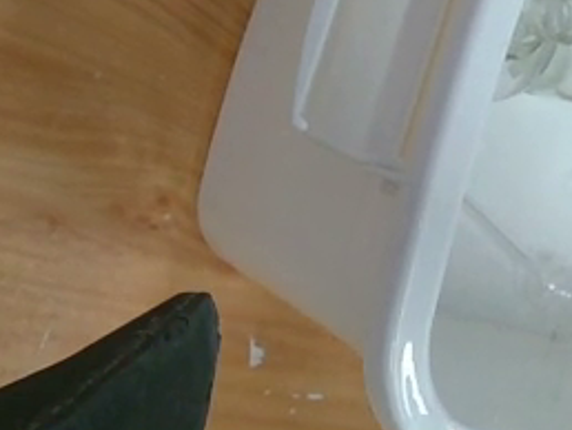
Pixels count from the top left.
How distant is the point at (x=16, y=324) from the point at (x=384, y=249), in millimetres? Roughly 186 millimetres.
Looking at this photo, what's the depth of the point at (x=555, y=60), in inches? Estimated at 16.2 inches.
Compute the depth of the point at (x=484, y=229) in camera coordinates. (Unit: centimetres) The point at (x=484, y=229) sits about 45.6 centimetres away.
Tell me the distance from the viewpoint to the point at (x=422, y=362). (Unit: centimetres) The point at (x=422, y=362) sits about 21.6 centimetres away.
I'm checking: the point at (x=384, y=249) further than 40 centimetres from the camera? no
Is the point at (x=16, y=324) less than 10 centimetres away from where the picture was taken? no
